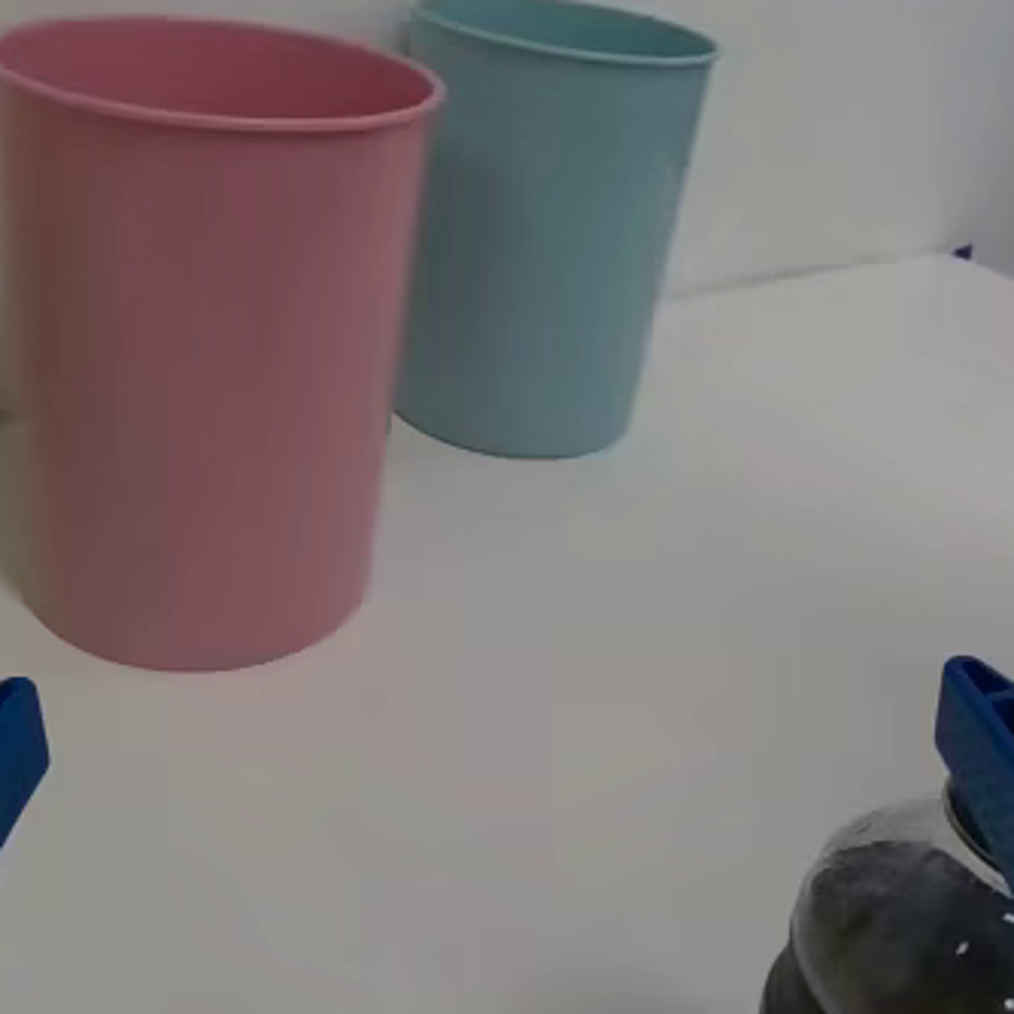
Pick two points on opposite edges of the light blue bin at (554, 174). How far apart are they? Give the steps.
Actual size ≈ 26.5 cm
Edges: (480, 450), (570, 4)
Apparent size = √((570 − 480)² + (450 − 4)²) = 455 px
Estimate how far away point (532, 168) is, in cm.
58.2
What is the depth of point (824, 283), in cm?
98.1
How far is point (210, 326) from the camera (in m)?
0.398
